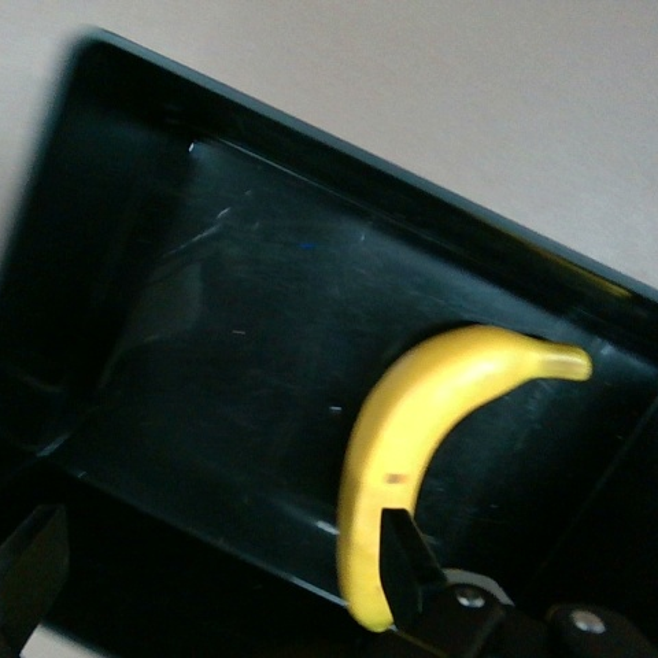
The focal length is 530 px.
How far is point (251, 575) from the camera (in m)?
0.32
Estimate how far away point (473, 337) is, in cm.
25.9
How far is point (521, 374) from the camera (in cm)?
25.2
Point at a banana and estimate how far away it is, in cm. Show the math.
Position in the image: (466, 366)
Edge pixels: (337, 561), (518, 334)
Size in the image = sqrt((518 - 337)^2 + (561 - 334)^2) = 290 px
Real size ≈ 15.0 cm
Depth = focal length * real size / size in the image = 530 * 15.0 / 290 = 27.4 cm
